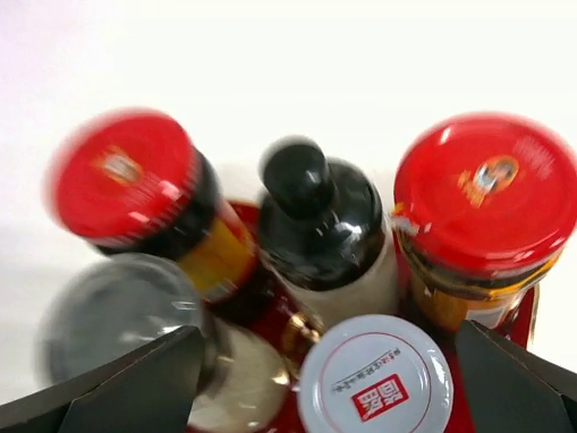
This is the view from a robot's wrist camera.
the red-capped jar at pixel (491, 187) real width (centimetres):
6.5
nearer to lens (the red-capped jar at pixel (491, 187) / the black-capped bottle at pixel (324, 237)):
red-capped jar
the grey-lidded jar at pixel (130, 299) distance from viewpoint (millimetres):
170
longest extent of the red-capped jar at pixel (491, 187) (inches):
3.9
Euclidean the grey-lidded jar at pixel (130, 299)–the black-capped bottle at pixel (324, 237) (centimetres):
7.9
